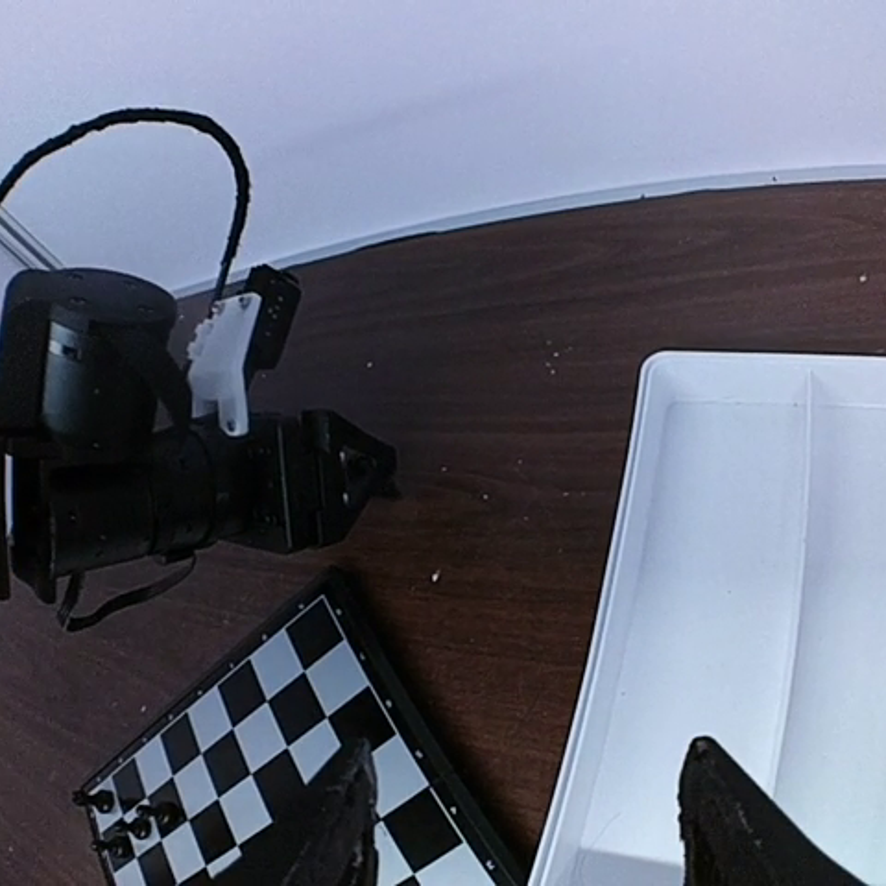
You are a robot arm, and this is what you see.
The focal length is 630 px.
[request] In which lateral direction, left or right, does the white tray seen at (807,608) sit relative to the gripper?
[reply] right
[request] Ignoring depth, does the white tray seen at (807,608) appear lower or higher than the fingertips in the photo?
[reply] higher
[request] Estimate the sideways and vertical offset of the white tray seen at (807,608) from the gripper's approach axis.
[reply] right by 5.1 inches, then down by 3.5 inches
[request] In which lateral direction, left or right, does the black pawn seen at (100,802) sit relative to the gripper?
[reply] left
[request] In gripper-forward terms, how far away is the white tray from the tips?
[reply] 5.7 inches
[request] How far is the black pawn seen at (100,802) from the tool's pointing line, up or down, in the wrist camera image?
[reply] down by 10.3 inches
